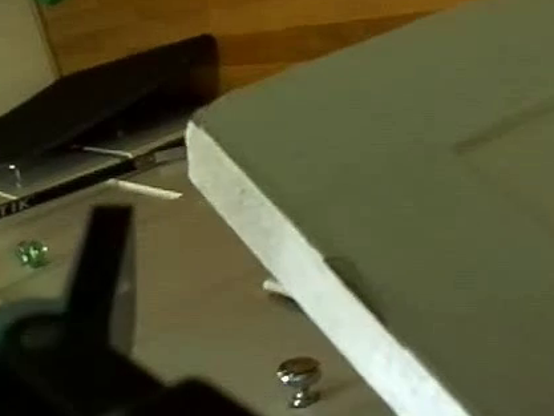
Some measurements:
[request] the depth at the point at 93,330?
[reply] 12.1 centimetres.
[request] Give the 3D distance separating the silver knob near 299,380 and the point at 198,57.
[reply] 138.9 centimetres.
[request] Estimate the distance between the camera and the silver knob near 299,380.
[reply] 67.3 centimetres.
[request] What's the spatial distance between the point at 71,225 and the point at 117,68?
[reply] 97.5 centimetres.
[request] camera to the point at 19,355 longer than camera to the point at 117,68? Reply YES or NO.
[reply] NO.
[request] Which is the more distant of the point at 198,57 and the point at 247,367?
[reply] The point at 198,57.
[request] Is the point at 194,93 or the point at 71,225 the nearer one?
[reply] The point at 71,225.
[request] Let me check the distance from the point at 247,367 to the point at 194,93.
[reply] 139.3 centimetres.
